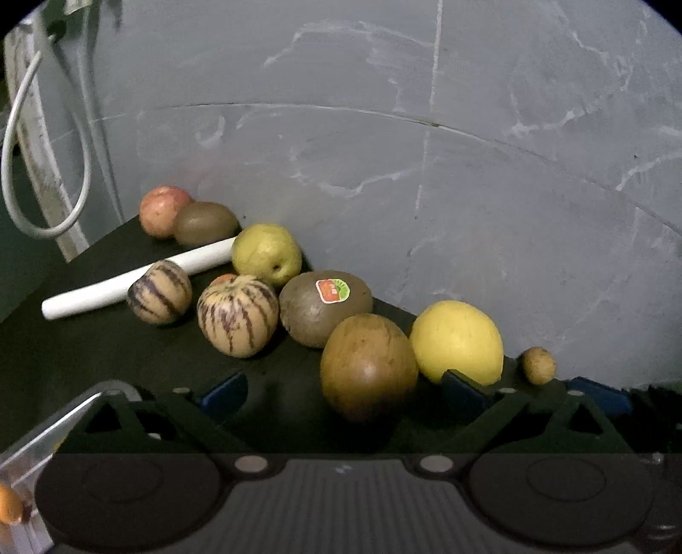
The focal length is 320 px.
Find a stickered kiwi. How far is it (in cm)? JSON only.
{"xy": [326, 307], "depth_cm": 19.3}
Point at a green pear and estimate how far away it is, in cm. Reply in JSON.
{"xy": [267, 254], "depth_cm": 22.1}
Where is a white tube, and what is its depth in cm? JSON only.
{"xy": [106, 292], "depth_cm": 22.7}
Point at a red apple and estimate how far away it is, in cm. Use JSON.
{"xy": [164, 211], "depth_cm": 28.5}
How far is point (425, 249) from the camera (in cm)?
21.0
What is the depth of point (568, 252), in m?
0.152
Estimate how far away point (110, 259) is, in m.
0.293
